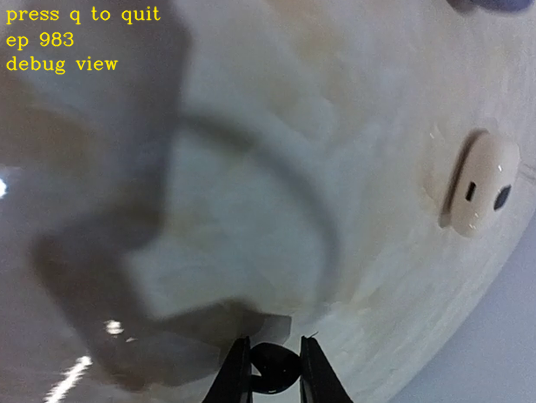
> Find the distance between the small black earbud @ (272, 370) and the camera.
8.6 centimeters
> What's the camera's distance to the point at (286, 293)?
9.4 centimeters
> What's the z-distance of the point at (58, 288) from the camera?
5.4 centimeters
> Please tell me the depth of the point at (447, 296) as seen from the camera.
21.6 centimeters
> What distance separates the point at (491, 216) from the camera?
11.1 centimeters
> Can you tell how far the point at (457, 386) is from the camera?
36.1 centimeters
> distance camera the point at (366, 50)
6.6 centimeters
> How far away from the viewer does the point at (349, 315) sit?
12.5 centimeters
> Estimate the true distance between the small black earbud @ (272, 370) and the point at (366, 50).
9.9 centimeters
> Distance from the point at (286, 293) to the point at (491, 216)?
10.1 centimeters
